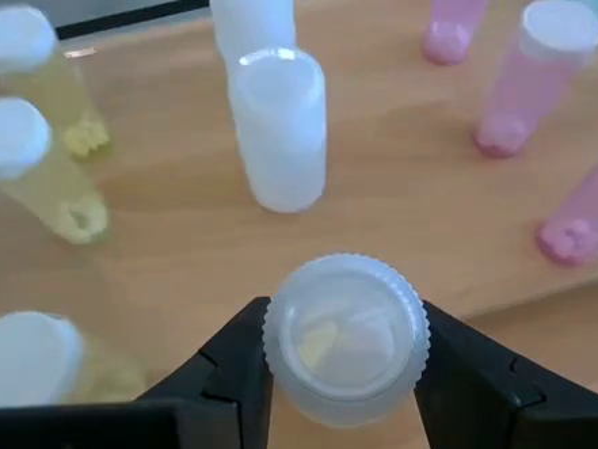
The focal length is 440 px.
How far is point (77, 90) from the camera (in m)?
0.180
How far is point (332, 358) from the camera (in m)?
0.086
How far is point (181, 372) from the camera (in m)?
0.070
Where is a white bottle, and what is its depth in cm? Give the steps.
Pixel: (343, 338)
Edges: (287, 279), (406, 398)
Size in pixels = √((406 - 287)² + (398 - 279)²) = 168 px
Real size ≈ 3.4 cm
Distance = focal length × real size / size in pixels = 440 × 3.4 / 168 = 8.9 cm
